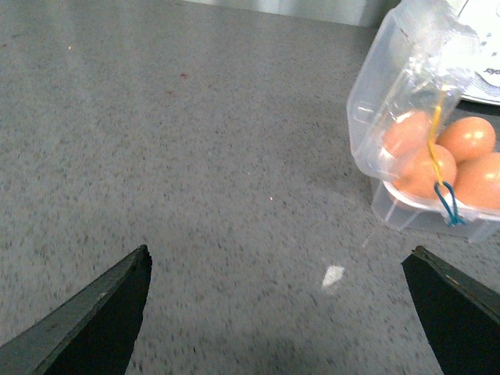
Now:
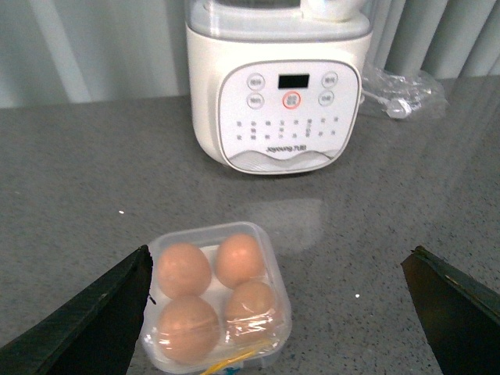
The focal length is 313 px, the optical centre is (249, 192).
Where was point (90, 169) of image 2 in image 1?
[285, 61]
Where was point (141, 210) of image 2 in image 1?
[336, 101]
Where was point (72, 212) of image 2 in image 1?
[275, 87]
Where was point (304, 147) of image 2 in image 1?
out of view
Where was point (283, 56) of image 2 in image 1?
out of view
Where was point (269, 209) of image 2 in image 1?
hidden
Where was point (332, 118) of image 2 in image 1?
out of view
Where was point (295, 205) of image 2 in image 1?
hidden
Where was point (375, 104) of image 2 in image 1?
out of view
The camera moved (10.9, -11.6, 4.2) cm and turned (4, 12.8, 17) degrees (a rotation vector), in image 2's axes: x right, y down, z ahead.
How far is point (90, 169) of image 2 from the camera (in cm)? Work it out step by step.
Same point in image 1: (285, 61)
Lens distortion: small
With the camera's turn undone = (285, 61) rotated by (-4, -12.8, -17) degrees = (179, 90)
Disparity in x = 179 - 90 = 89 px
Pixels from centre = 179 - 249 = -70 px
Depth = (focal length × move right - pixels from centre × move ahead) / disparity = (313 × 10.9 - (-70) × 4.2) / 89 = (3411.7 - (-294)) / 89 = 3705.7 / 89 = 41.6 cm
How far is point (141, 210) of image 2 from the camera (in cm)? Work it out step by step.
Same point in image 1: (336, 101)
Lens distortion: small
With the camera's turn undone = (336, 101) rotated by (-4, -12.8, -17) degrees = (238, 116)
Disparity in x = 238 - 141 = 97 px
Pixels from centre = 238 - 249 = -11 px
Depth = (focal length × move right - pixels from centre × move ahead) / disparity = (313 × 10.9 - (-11) × 4.2) / 97 = (3411.7 - (-46.2)) / 97 = 3457.9 / 97 = 35.6 cm
